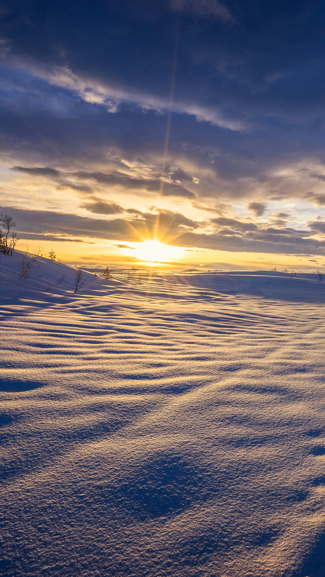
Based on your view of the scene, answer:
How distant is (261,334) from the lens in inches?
136

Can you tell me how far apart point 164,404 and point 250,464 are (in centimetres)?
60

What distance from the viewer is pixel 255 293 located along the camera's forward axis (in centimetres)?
796

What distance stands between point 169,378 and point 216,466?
35.1 inches

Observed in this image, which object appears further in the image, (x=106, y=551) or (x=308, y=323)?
(x=308, y=323)

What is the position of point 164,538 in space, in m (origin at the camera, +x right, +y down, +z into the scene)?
(0.01, 0.84, 0.86)

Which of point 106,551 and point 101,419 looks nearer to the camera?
point 106,551

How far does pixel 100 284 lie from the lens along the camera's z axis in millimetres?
7955

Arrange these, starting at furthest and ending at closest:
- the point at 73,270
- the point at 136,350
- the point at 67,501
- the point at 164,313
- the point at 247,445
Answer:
1. the point at 73,270
2. the point at 164,313
3. the point at 136,350
4. the point at 247,445
5. the point at 67,501

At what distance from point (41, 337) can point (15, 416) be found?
1.34 m

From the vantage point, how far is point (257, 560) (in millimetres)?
821

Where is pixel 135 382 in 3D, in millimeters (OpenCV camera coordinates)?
(-202, 703, 1903)

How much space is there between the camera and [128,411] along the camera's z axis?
155 centimetres

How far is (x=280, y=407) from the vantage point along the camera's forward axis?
169 centimetres

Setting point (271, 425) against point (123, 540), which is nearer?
point (123, 540)

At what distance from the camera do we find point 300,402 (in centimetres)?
177

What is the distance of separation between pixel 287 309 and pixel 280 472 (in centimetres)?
465

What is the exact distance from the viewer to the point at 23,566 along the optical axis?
762mm

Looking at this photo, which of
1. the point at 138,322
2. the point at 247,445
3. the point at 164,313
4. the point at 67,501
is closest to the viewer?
the point at 67,501

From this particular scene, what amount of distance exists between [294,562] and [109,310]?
3.83 meters

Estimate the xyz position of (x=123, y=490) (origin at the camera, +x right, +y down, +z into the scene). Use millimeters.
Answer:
(-155, 806, 1022)

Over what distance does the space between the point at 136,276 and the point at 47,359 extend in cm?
928

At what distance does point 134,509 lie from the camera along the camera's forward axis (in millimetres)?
951
